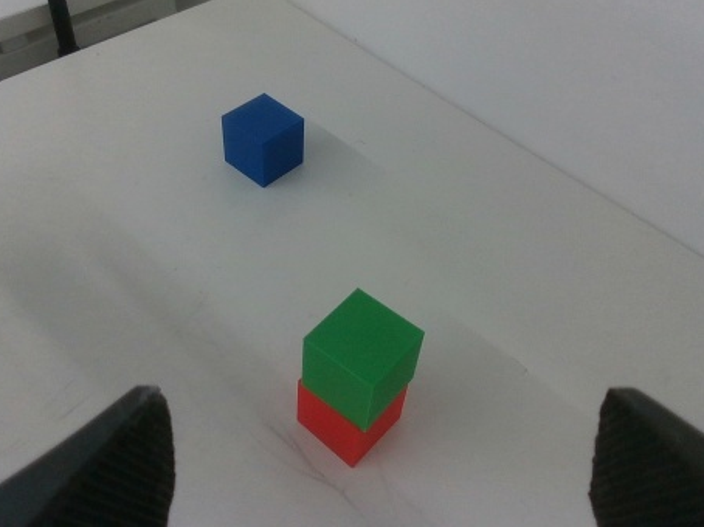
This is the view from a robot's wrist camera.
How much is the width of the small matte green cube at pixel column 362, row 343? Give it in inches. Return JSON. -> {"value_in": 2.5}
Which is closer: the small matte green cube at pixel column 362, row 343, the blue cube at pixel column 262, row 126? Return JSON. -> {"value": "small matte green cube"}
Could you tell me whether the blue cube at pixel column 262, row 126 would fit into a gap 2in wide? Return JSON. -> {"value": false}
